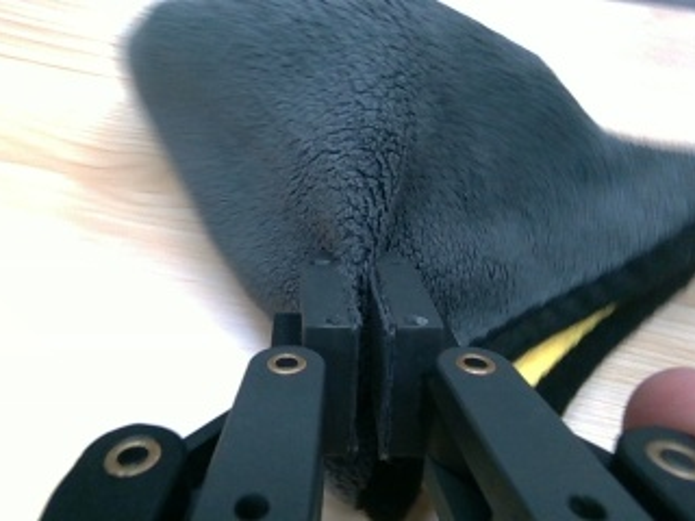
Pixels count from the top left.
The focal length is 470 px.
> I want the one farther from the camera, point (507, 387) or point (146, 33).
point (146, 33)
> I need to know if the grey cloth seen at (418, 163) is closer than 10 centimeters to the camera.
no
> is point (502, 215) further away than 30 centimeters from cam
no
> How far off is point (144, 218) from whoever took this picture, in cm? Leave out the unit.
17.0
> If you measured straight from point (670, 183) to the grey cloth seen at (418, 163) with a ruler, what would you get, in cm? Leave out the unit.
9.3
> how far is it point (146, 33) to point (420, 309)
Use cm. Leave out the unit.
15.3
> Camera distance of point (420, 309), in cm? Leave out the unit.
8.7
